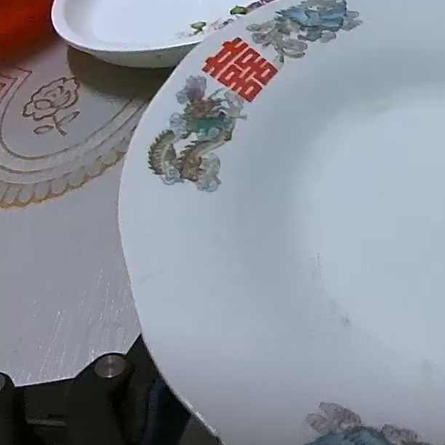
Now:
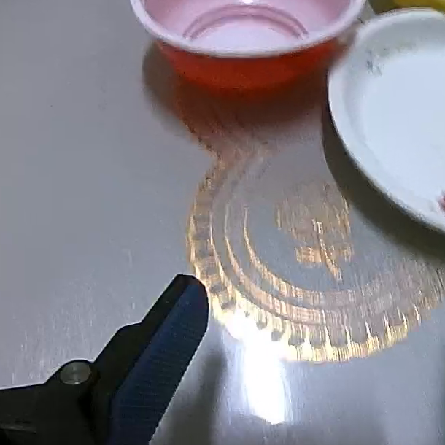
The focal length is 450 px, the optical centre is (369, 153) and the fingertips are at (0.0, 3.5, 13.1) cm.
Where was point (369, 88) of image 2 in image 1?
[102, 1]
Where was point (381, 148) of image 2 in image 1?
[108, 36]
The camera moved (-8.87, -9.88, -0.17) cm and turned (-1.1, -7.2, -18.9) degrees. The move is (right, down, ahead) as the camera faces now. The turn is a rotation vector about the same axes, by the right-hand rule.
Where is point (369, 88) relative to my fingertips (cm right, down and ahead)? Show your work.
Same point in image 1: (102, 1)
Lens distortion: too large to triangulate
Depth by eye ≈ 23.2 cm
Right of the camera = (x - centre x) · depth / focal length = (369 - 369) · 23.2 / 450 = 0.0 cm
Down from the camera = (y - centre y) · depth / focal length = (88 - 153) · 23.2 / 450 = -3.4 cm
From the fingertips = (right, down, depth) - fingertips = (0.0, -3.4, 23.2) - (0.0, 3.5, 13.1) = (0.0, -6.9, 10.1) cm
Between the fingers? no
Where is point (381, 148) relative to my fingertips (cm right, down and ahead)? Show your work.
Same point in image 1: (108, 36)
Lens distortion: too large to triangulate
Depth by eye ≈ 21.5 cm
Right of the camera = (x - centre x) · depth / focal length = (381 - 369) · 21.5 / 450 = 0.6 cm
Down from the camera = (y - centre y) · depth / focal length = (148 - 153) · 21.5 / 450 = -0.2 cm
From the fingertips = (right, down, depth) - fingertips = (0.6, -0.2, 21.5) - (0.0, 3.5, 13.1) = (0.6, -3.7, 8.4) cm
Between the fingers? no
